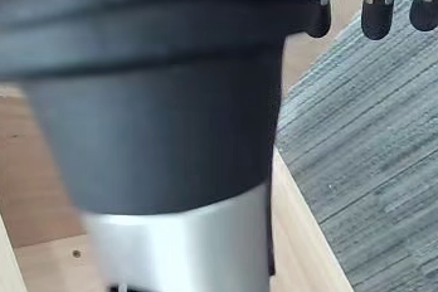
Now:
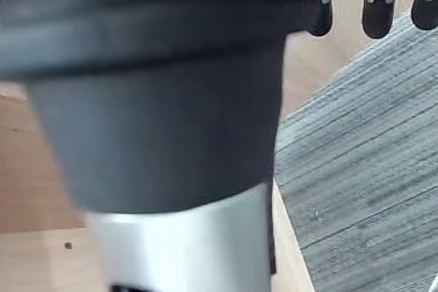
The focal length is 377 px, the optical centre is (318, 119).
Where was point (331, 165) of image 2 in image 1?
[339, 135]
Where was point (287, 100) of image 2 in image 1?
[286, 76]
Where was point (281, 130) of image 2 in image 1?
[282, 107]
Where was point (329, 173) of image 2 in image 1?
[337, 143]
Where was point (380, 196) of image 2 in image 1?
[393, 160]
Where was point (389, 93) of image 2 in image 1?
[390, 54]
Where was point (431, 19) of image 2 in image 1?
on the gripper
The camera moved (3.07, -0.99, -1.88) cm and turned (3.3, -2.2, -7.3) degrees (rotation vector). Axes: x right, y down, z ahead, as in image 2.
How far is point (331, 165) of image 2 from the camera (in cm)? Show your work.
Match in image 1: (339, 135)
Lens distortion: small
Corrected for the turn = (339, 135) rotated by (-3.3, 2.2, 7.3) degrees = (350, 160)
Shift in x = 350 − 331 = 19 px
Pixels from centre = 350 − 318 = 32 px
Depth = (focal length × move right − pixels from centre × move ahead) ÷ shift = (377 × 3.07 − 32 × (-1.88)) ÷ 19 = (1157.39 − (-60.16)) ÷ 19 = 1217.55 ÷ 19 = 64.1 cm
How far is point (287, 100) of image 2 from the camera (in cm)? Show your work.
Match in image 1: (286, 76)
Lens distortion: small
Corrected for the turn = (286, 76) rotated by (-3.3, 2.2, 7.3) degrees = (305, 95)
Shift in x = 305 − 287 = 18 px
Pixels from centre = 305 − 318 = -13 px
Depth = (focal length × move right − pixels from centre × move ahead) ÷ shift = (377 × 3.07 − (-13) × (-1.88)) ÷ 18 = (1157.39 − 24.44) ÷ 18 = 1132.95 ÷ 18 = 62.9 cm
